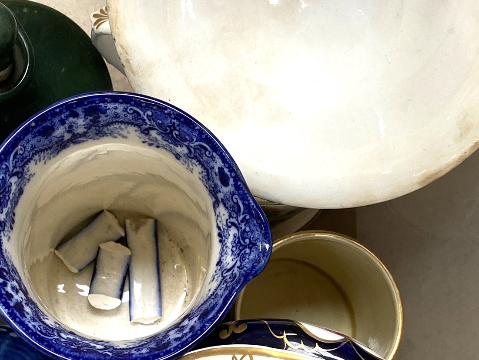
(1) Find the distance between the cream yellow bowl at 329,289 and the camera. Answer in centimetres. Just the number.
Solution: 55.5
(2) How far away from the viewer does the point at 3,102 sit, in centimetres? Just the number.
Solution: 43.3
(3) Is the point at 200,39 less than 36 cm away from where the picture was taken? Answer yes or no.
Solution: no
